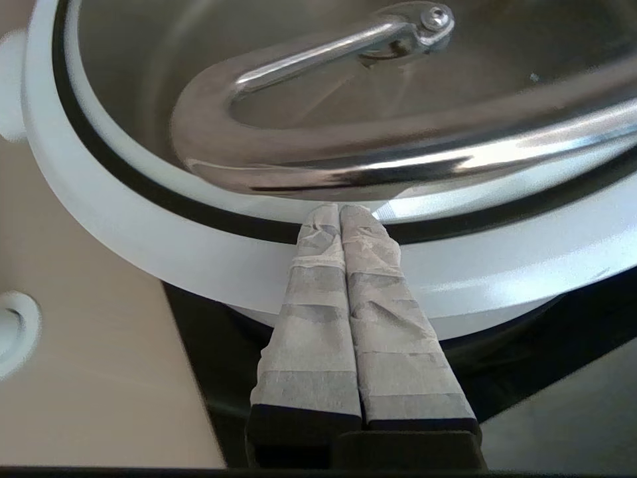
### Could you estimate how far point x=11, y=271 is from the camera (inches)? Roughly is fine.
12in

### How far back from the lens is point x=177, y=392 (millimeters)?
241mm

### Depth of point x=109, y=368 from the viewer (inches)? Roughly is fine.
10in

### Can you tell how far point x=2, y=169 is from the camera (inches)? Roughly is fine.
13in

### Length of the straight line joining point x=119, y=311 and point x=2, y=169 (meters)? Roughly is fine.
0.18m

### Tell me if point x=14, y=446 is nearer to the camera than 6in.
no

